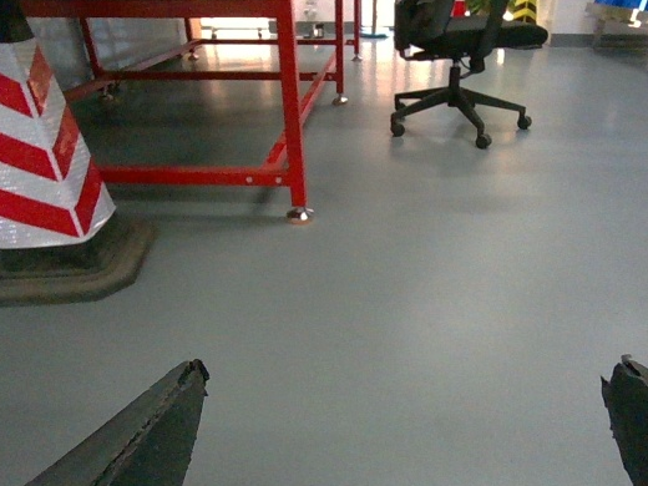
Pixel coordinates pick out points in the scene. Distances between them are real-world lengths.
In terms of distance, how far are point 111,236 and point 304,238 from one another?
0.481 meters

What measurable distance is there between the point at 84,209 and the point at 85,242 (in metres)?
0.074

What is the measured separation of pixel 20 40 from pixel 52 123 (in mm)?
164

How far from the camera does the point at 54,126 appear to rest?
3.651ft

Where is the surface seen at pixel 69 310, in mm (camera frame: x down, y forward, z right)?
(149, 1110, -553)

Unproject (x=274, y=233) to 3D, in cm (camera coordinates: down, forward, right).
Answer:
(-2.5, 138.7, -13.5)

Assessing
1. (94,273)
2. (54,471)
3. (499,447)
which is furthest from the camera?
(94,273)

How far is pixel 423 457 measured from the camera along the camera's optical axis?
75.0cm

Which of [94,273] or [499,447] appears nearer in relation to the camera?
[499,447]

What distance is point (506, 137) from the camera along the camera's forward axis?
2084 mm

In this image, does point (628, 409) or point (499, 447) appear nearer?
point (628, 409)

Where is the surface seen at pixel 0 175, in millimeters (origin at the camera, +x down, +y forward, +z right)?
(-142, 1096, -679)

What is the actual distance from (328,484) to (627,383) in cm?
71.7

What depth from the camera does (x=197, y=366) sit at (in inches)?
4.04

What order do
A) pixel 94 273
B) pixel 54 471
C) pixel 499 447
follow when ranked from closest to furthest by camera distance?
pixel 54 471, pixel 499 447, pixel 94 273

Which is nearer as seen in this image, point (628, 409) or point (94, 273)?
point (628, 409)

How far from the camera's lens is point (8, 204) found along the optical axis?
111.9cm

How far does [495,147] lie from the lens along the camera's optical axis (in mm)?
1973

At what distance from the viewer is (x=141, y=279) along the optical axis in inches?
47.44

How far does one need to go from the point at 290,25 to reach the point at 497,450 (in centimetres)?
100.0

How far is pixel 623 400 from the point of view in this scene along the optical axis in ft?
0.289

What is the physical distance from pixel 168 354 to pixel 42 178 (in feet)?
1.574

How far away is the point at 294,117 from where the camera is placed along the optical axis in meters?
1.295
